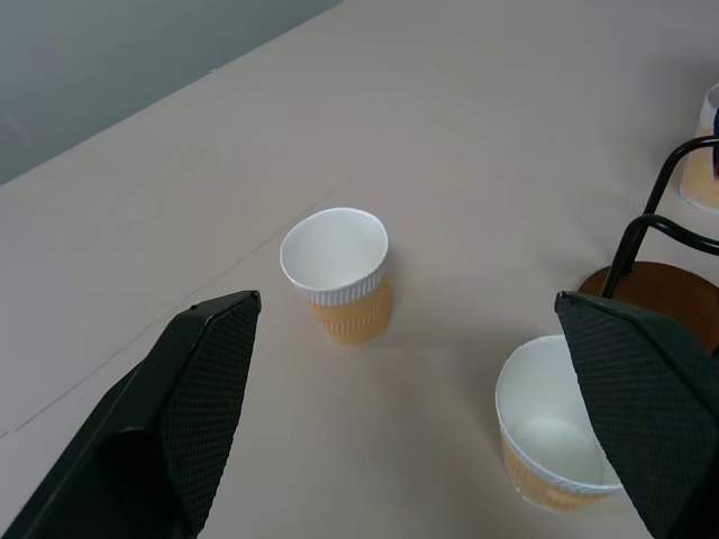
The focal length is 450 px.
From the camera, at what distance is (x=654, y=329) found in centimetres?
7.3

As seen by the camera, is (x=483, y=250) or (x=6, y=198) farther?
(x=6, y=198)

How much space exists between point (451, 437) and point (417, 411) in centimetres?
2.7

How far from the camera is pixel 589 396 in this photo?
0.297ft

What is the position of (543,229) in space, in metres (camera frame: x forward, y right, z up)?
(0.369, 0.153, 0.035)

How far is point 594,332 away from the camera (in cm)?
8.7

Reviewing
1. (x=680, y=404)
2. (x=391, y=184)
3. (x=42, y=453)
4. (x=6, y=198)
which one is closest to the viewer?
(x=680, y=404)

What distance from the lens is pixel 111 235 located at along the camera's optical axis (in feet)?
1.584

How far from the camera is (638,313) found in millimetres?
79

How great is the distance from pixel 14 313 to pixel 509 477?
0.469 m

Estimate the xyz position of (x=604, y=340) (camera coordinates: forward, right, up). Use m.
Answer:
(0.083, 0.046, -0.013)

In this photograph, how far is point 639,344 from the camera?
72 mm

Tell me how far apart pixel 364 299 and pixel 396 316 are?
0.219 ft

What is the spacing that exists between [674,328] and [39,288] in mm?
534

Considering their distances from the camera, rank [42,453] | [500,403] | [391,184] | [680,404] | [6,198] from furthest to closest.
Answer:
[6,198] → [391,184] → [42,453] → [500,403] → [680,404]

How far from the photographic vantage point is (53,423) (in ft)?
1.091

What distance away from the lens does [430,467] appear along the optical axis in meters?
0.267

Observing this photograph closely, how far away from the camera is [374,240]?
29.5 centimetres

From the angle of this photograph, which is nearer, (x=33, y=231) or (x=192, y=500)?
(x=192, y=500)

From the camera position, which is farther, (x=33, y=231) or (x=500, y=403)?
(x=33, y=231)

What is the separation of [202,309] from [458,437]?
23.2 centimetres

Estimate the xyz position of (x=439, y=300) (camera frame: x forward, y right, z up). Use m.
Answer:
(0.346, 0.062, -0.022)

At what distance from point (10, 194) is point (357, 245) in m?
0.549
